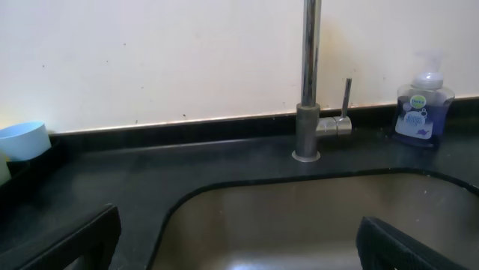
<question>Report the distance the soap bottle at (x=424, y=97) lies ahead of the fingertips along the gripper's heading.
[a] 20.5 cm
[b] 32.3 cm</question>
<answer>[b]</answer>
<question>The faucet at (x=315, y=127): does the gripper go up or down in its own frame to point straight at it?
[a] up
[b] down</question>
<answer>[b]</answer>
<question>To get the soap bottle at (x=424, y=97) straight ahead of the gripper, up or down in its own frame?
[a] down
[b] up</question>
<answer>[a]</answer>
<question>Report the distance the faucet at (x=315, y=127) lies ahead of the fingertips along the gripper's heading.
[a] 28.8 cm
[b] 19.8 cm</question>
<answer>[a]</answer>
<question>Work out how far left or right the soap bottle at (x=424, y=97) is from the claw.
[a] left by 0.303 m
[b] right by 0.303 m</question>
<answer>[b]</answer>
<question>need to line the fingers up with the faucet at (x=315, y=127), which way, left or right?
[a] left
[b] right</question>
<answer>[b]</answer>
